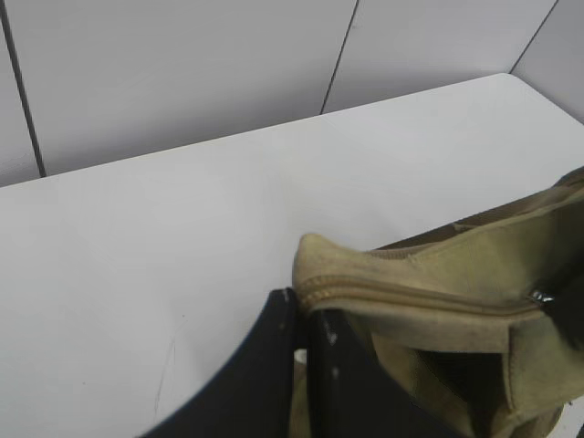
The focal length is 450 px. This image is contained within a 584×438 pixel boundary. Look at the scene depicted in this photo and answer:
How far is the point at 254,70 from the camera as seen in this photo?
0.535 meters

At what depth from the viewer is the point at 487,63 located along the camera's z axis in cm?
79.6

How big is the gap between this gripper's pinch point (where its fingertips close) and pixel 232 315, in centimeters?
27.5

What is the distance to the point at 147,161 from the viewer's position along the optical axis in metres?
0.484

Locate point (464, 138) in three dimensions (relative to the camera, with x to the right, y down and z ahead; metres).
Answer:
(0.250, -0.095, 0.652)

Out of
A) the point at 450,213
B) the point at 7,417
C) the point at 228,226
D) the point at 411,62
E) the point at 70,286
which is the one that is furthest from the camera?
the point at 411,62

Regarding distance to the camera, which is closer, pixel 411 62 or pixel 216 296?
pixel 216 296

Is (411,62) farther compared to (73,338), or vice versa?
(411,62)

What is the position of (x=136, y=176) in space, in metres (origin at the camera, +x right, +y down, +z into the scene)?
(-0.161, -0.028, 0.466)

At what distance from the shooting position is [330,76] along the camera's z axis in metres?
0.614

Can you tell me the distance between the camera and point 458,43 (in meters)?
0.713

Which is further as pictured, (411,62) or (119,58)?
(411,62)

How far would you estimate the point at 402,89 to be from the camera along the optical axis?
72.8 centimetres

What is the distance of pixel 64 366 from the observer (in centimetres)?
32.7

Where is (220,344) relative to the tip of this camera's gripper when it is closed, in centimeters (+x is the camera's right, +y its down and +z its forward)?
(-6.0, 7.8, 24.3)

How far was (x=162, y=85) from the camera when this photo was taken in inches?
18.95

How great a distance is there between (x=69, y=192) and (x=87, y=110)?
86mm

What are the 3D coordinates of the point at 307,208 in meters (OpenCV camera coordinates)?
(0.016, 0.005, 0.488)

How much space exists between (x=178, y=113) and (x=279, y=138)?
0.408 ft

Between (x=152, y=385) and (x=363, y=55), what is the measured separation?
0.487 metres

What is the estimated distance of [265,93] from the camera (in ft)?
1.873

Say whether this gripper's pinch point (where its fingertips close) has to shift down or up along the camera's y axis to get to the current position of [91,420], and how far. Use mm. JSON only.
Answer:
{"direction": "down", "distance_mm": 111}

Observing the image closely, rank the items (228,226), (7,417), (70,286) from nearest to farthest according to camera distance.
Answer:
(7,417)
(70,286)
(228,226)

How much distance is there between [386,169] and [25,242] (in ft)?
1.302

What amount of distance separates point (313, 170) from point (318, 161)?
0.065 feet

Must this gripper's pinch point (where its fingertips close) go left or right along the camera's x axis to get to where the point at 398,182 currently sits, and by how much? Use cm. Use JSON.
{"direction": "right", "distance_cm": 12.8}

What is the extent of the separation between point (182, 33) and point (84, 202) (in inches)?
7.52
